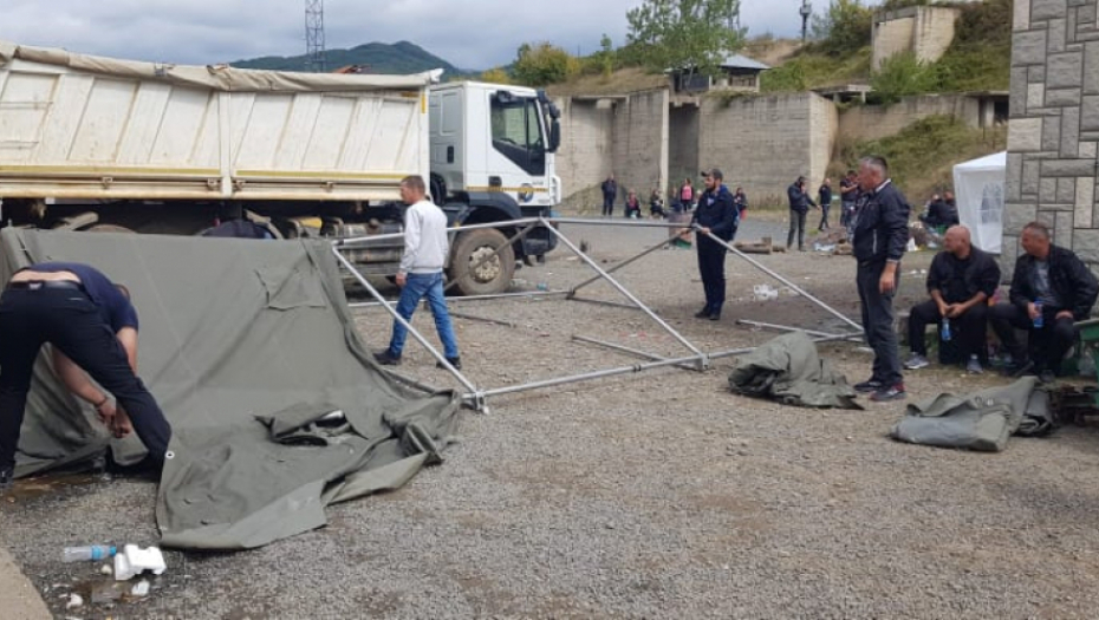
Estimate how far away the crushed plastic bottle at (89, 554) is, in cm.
446.9
